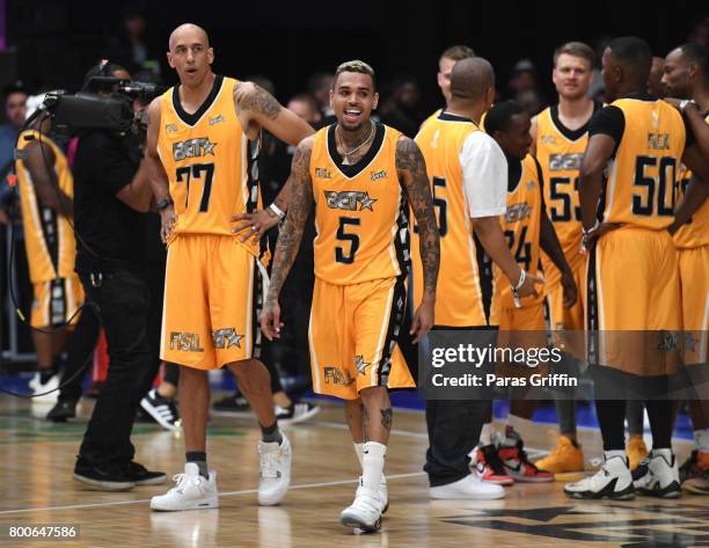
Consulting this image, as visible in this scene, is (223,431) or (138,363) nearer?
(138,363)

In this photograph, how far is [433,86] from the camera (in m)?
33.7

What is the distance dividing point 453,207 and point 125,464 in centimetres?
224

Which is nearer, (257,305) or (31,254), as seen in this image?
(257,305)

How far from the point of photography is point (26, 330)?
2665 centimetres

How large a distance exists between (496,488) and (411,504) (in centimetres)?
55

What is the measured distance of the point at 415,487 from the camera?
15190mm

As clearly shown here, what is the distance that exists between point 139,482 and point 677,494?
282 centimetres

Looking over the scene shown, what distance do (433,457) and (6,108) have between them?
11.6 metres

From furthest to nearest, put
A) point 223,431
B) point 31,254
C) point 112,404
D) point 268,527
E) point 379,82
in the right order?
point 379,82 → point 31,254 → point 223,431 → point 112,404 → point 268,527

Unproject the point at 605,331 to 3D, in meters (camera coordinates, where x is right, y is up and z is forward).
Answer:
(1.29, -0.30, 14.67)

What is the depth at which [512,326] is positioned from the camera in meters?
15.6

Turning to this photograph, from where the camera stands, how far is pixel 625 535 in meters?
12.5

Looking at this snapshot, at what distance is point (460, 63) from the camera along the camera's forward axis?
14688mm

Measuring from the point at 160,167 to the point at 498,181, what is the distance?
5.53ft

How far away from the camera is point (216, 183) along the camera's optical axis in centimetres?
1364

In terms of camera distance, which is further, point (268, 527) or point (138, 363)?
point (138, 363)

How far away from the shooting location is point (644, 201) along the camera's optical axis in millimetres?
14619

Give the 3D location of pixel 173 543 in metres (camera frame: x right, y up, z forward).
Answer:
(-0.76, -1.13, 11.96)

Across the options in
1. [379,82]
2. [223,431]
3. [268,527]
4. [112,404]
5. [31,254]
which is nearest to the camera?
[268,527]

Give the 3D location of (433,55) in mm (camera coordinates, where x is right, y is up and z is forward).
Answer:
(930, 2566, 33498)

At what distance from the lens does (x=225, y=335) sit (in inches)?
536

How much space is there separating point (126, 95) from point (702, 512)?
376cm
